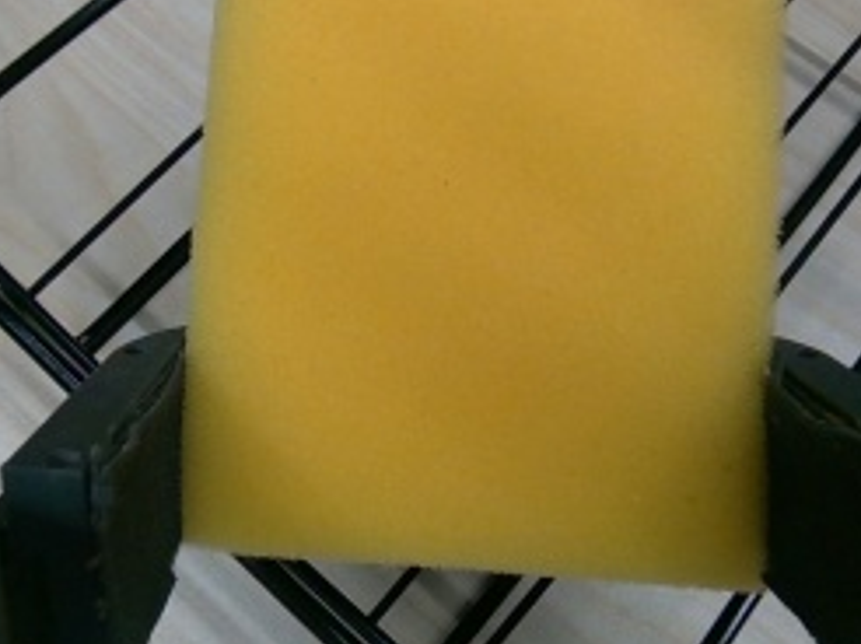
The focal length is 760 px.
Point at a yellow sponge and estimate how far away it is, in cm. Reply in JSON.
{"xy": [477, 351], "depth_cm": 8.7}
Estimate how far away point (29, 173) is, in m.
0.19
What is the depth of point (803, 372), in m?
0.08
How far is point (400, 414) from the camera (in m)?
0.09
